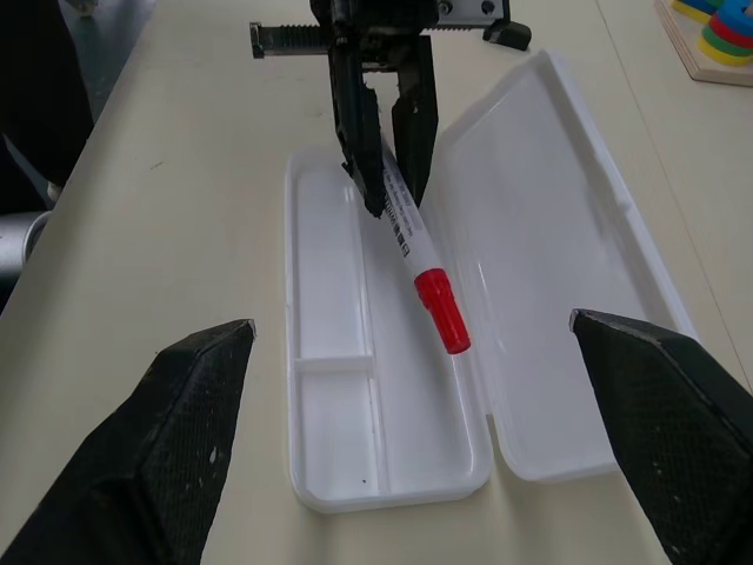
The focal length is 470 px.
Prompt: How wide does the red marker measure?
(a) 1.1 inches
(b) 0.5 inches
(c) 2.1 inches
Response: b

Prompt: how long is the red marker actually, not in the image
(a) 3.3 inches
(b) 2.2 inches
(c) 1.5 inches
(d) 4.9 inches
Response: a

